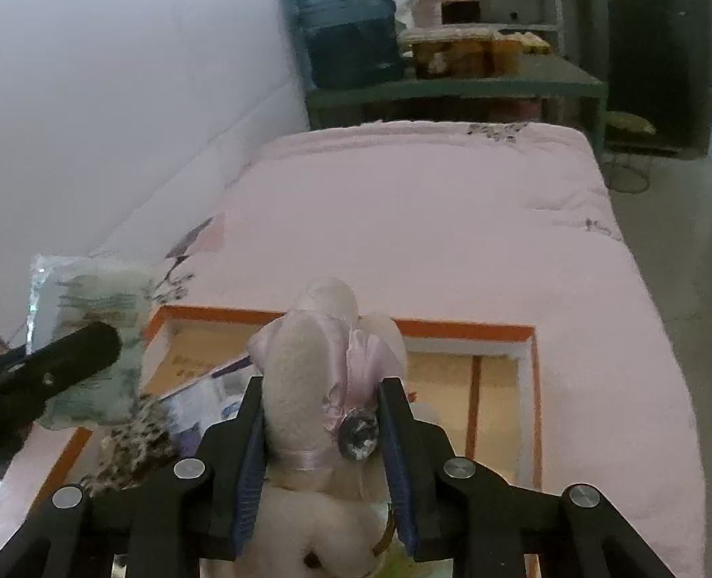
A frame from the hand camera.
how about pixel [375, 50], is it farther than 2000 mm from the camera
nope
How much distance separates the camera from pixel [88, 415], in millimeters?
143 mm or so.
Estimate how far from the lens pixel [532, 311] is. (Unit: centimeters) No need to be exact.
Approximately 31 cm.
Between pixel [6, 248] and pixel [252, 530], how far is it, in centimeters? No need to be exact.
Best guess: 35 cm.
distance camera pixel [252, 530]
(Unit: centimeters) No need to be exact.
Depth: 8 cm.
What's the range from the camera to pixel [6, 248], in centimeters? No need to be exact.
Approximately 27 cm.
